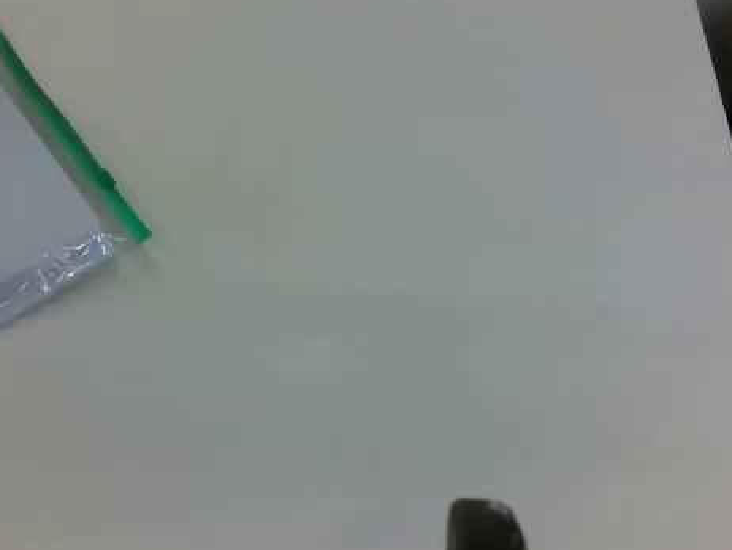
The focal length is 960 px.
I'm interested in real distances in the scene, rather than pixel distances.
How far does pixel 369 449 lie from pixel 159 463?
105mm

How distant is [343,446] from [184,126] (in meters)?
0.227

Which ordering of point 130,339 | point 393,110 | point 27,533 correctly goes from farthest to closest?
point 393,110, point 130,339, point 27,533

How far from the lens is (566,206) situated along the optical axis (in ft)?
1.894

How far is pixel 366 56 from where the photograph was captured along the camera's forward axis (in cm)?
63.0

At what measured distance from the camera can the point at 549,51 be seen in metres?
0.645

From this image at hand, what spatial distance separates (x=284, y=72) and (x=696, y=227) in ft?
0.874

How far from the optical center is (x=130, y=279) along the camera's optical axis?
1.720ft

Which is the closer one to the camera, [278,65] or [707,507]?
[707,507]

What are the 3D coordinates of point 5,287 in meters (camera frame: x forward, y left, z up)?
(0.515, 0.195, -0.007)

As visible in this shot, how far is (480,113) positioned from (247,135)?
146 mm

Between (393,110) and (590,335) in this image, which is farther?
(393,110)

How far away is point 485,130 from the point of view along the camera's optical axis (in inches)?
23.78

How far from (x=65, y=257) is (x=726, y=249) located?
1.230 ft

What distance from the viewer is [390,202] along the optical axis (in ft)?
1.865

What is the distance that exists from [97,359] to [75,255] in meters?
0.067

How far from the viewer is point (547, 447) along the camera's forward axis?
19.40 inches

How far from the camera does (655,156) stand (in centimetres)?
60.4

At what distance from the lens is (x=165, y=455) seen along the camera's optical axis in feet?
1.548

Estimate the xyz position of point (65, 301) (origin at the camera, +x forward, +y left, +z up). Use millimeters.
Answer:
(513, 162, -15)

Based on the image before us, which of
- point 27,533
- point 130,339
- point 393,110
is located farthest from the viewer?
point 393,110

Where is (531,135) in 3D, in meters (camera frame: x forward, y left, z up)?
(0.605, -0.101, 0.086)

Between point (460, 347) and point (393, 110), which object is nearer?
point (460, 347)
